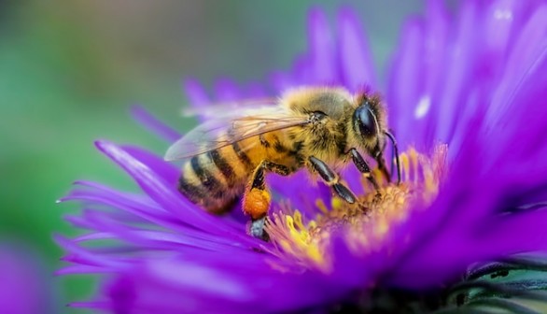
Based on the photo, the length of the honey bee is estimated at thirteen millimetres.
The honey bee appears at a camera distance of eighty-nine millimetres.
